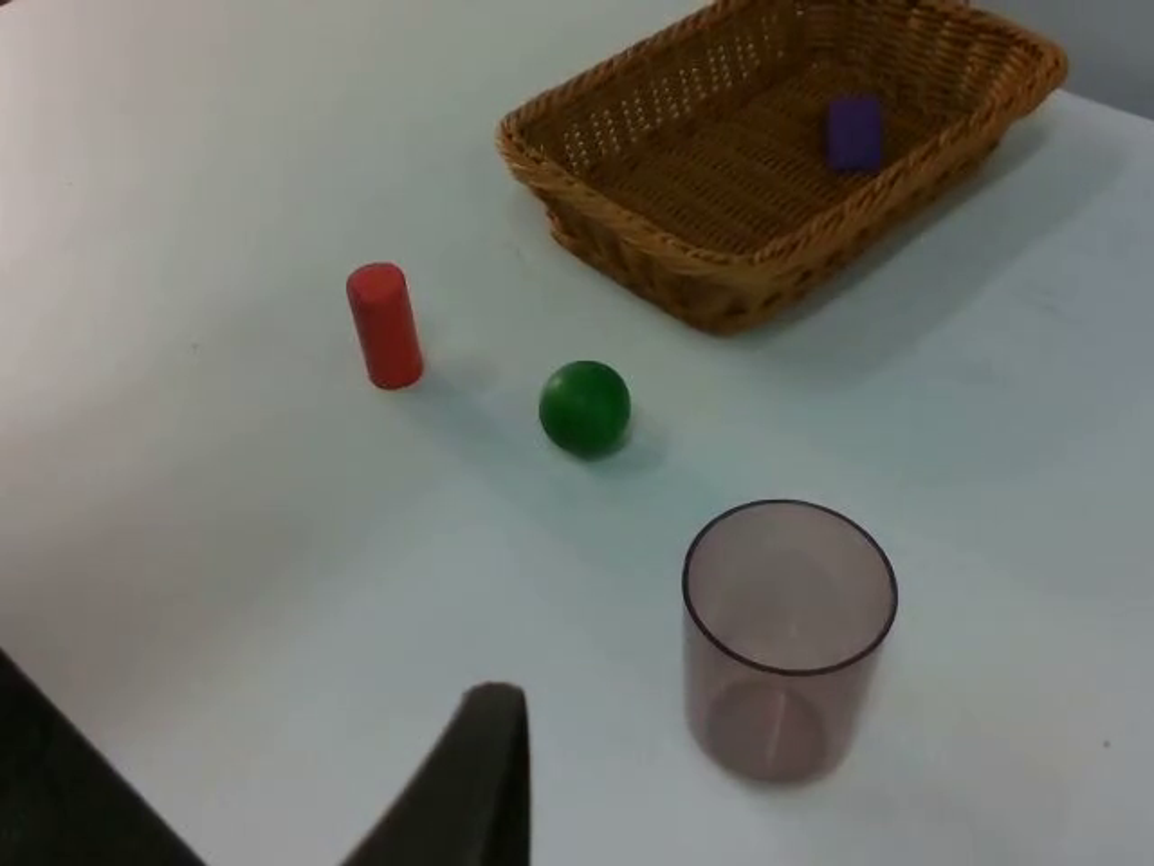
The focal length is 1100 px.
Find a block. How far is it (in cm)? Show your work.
Pixel: (853, 130)
Edge pixels: (854, 94), (854, 174)
Size in pixels = 174 − 94 = 80 px
Real size ≈ 4.7 cm
Distance = focal length × real size / size in pixels = 1100 × 4.7 / 80 = 64.6 cm
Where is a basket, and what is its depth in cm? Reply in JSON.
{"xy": [650, 262], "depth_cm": 56.5}
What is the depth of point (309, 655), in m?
0.466
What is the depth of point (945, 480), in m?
0.509
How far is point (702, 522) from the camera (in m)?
0.502
